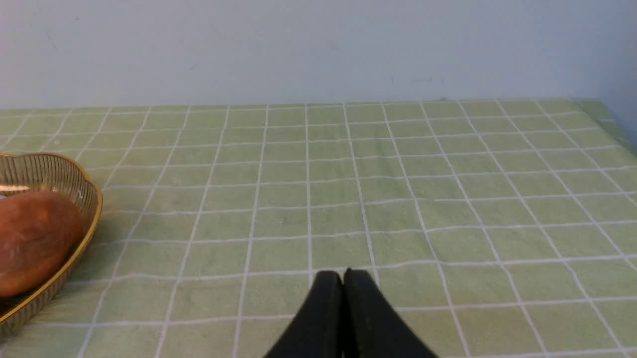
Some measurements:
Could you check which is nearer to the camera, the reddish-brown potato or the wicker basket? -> reddish-brown potato
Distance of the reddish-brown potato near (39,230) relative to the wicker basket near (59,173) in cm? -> 9.3
